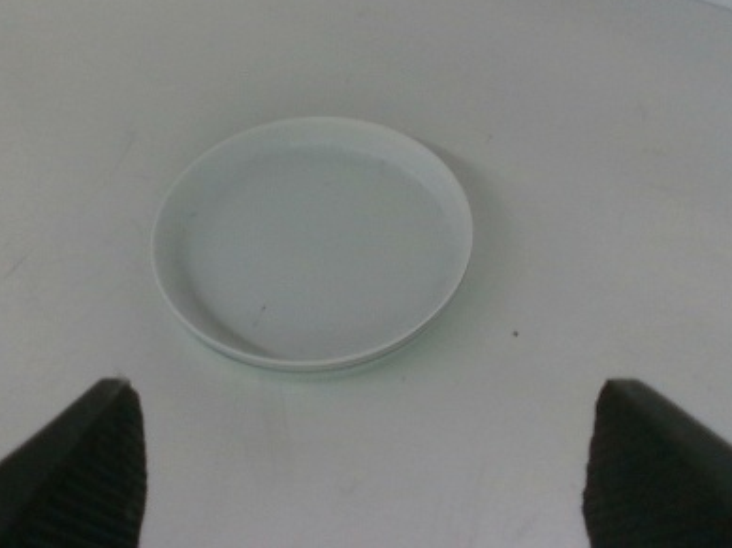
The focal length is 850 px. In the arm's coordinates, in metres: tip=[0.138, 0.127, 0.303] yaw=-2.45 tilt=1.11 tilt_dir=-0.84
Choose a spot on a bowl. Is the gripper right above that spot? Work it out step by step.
Bowl: pixel (315, 238)
Going straight down, the gripper lands: below the image
Gap right in the image: about -0.034 m
Gap up in the image: about 0.285 m
Image right, in the arm's axes = (cos(yaw), sin(yaw)) = (cos(-2.45), sin(-2.45)) = (-0.770, -0.638)
Image up, in the arm's axes = (-sin(yaw), cos(yaw)) = (0.638, -0.770)
Move = gap right * image right + gap up * image up = -0.034 * (-0.770, -0.638) + 0.285 * (0.638, -0.770) = (0.208, -0.198) m
Target = tip + move = (0.138, 0.127) + (0.208, -0.198) = (0.346, -0.071) m
Distance to move = sqrt(0.208^2 + (-0.198)^2) = 0.287 m
Lined up (within 0.02 m)? 0.287 >= 0.02, so no
